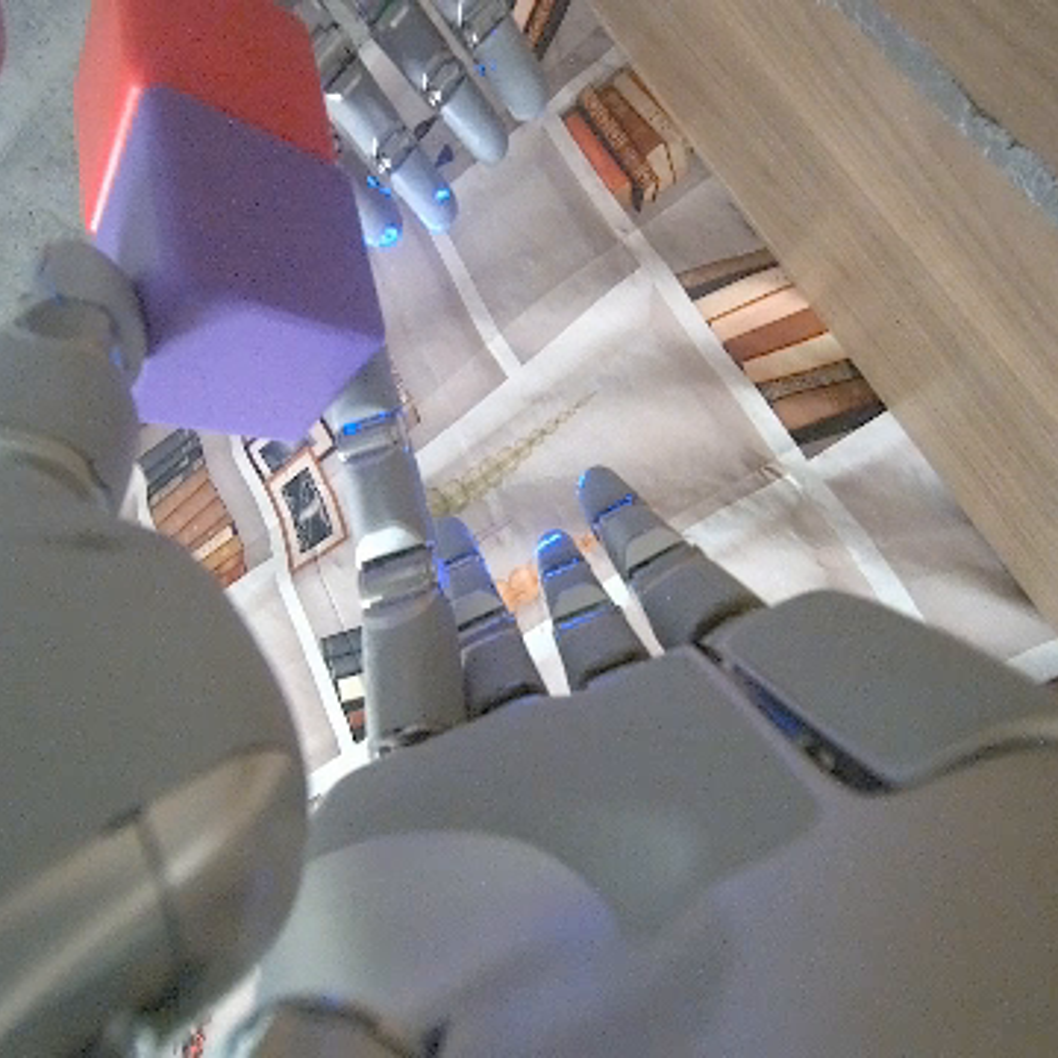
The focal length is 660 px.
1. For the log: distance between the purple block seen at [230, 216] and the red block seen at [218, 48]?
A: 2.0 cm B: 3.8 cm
B
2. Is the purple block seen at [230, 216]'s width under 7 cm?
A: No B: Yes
B
